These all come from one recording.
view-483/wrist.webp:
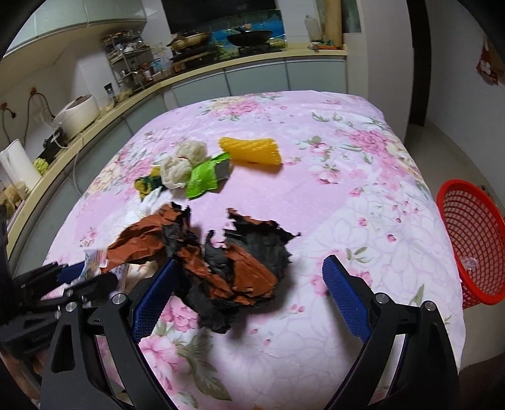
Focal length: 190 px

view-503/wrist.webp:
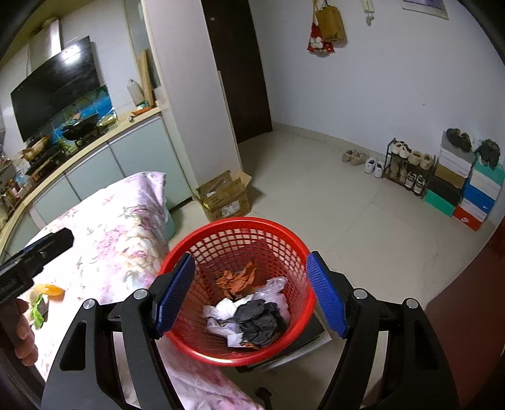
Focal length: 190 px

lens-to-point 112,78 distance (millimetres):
1023
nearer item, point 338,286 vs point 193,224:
point 338,286
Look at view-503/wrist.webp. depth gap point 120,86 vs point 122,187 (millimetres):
677
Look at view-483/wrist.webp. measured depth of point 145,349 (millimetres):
116
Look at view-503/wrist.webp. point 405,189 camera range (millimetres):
1144
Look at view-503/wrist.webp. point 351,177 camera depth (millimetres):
1371
